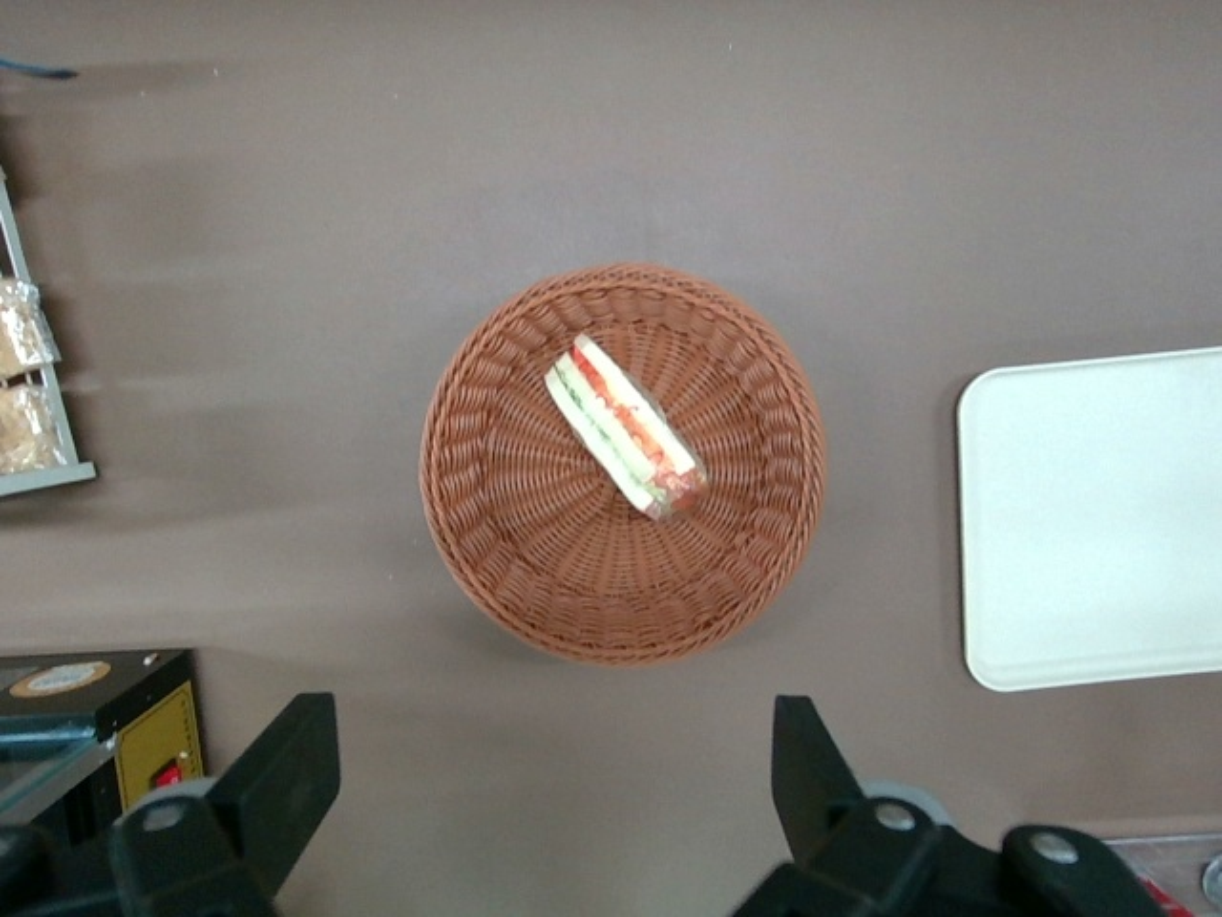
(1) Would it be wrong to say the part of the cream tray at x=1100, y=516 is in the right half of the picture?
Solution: No
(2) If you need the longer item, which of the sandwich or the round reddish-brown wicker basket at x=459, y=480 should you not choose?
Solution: The sandwich
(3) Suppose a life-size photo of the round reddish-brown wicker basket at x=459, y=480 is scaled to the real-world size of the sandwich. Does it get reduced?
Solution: Yes
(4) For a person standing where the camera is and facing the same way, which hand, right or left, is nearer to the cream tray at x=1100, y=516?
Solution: Right
